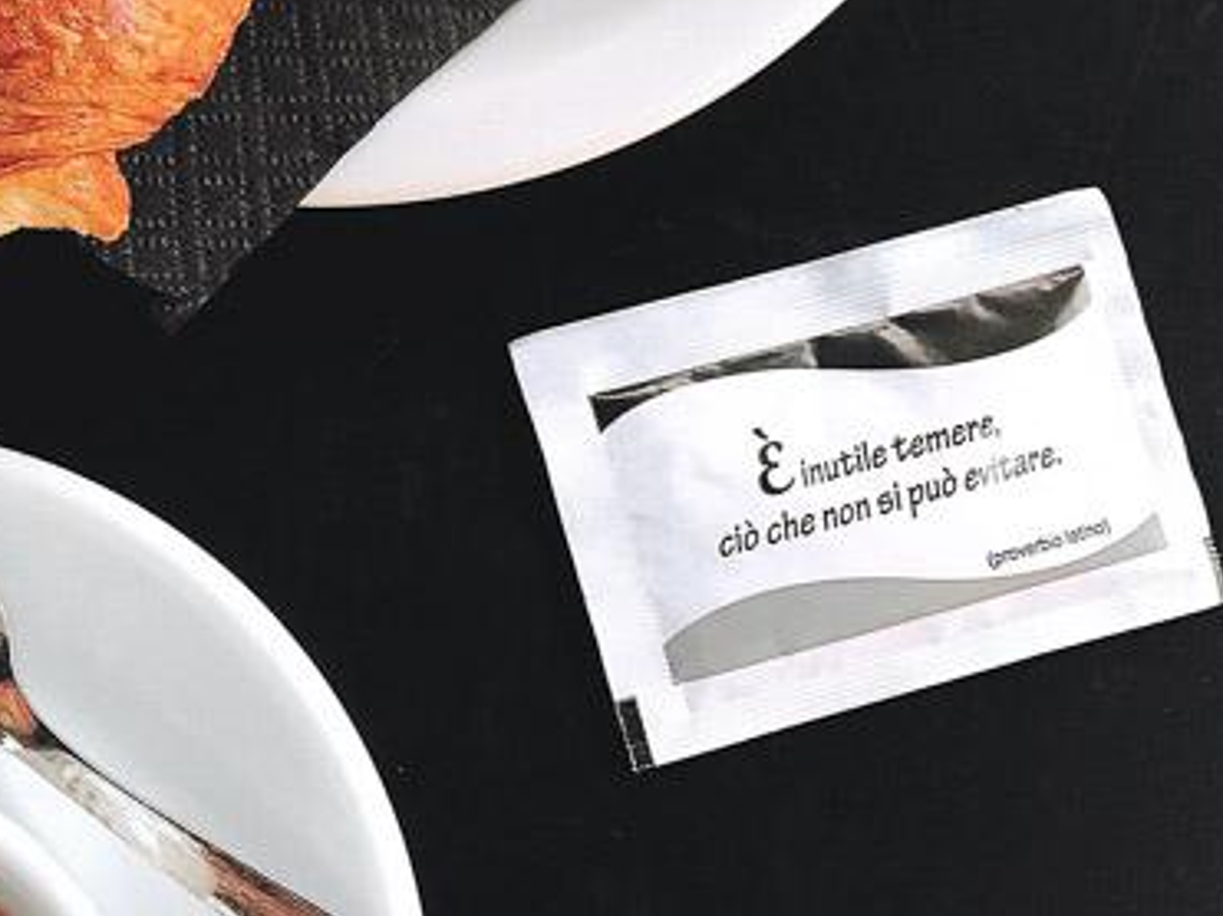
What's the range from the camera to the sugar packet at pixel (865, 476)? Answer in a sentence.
The camera sees the sugar packet at pixel (865, 476) at a depth of 39.9 centimetres.
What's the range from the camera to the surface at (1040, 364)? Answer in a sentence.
The camera sees the surface at (1040, 364) at a depth of 40.1 centimetres.
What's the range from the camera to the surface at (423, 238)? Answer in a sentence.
The camera sees the surface at (423, 238) at a depth of 39.6 centimetres.
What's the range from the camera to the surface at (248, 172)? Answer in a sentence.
The camera sees the surface at (248, 172) at a depth of 36.8 centimetres.
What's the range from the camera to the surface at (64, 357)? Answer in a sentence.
The camera sees the surface at (64, 357) at a depth of 39.3 centimetres.
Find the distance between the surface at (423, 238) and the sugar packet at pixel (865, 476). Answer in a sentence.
As the crow flies, the surface at (423, 238) to the sugar packet at pixel (865, 476) is 5.5 centimetres.
